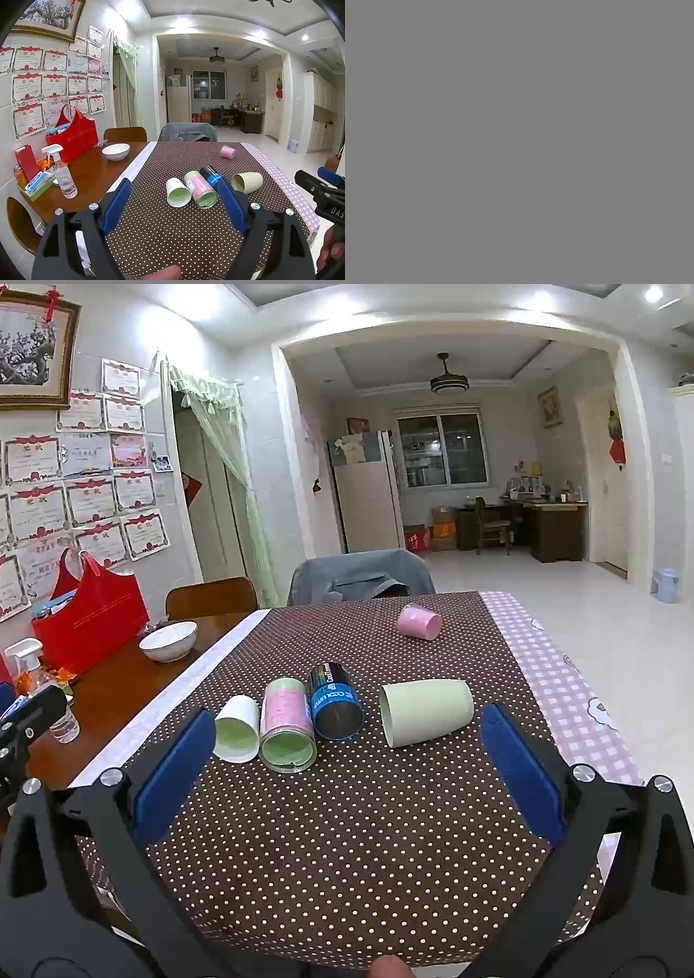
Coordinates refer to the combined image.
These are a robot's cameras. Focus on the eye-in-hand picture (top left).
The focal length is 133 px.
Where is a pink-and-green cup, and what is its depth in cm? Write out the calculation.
Pixel: (201, 189)
Endpoints: (191, 194), (209, 184)
Apparent span = √((209 − 191)² + (194 − 184)²) = 21 px
Real span ≈ 5.9 cm
Distance from the camera = focal length × real span ÷ apparent span = 133 × 5.9 ÷ 21 = 37.4 cm
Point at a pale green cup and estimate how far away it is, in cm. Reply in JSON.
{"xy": [247, 182], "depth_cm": 36.0}
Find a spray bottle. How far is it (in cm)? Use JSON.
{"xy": [62, 172], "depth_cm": 35.4}
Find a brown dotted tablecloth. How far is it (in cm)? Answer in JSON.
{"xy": [172, 232], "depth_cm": 28.2}
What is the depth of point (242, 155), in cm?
68.6
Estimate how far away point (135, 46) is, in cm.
197.4
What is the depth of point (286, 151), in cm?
226.4
